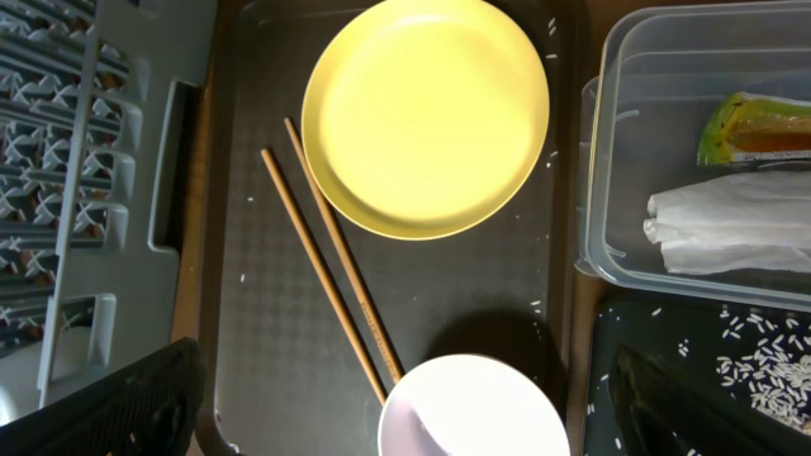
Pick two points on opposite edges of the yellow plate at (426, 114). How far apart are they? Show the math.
Actual size ≈ 18.5 cm
Edge pixels: (303, 119), (548, 119)
Apparent size = 548 - 303 = 245 px
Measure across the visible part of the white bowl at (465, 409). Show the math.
Actual size ≈ 10.8 cm
Edge pixels: (384, 405), (551, 405)
Apparent size = 551 - 384 = 167 px
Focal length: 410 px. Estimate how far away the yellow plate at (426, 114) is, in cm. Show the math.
Depth = focal length * actual size / apparent size = 410 * 18.5 / 245 = 31.0 cm
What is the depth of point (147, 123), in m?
0.329
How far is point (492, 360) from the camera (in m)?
0.258
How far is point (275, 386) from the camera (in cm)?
34.3
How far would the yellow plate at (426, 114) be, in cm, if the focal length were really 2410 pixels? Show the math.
Depth = focal length * actual size / apparent size = 2410 * 18.5 / 245 = 182.0 cm
